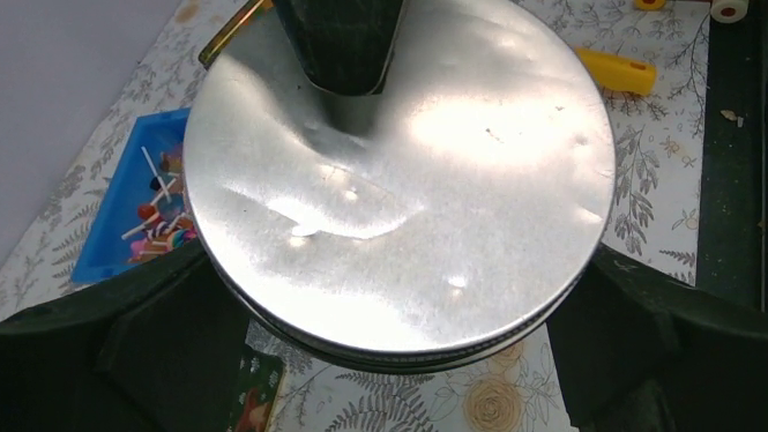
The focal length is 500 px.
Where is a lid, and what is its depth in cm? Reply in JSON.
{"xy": [425, 188], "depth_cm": 8.9}
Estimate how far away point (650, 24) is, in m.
0.448
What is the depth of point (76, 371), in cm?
6.3
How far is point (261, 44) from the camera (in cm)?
10.1
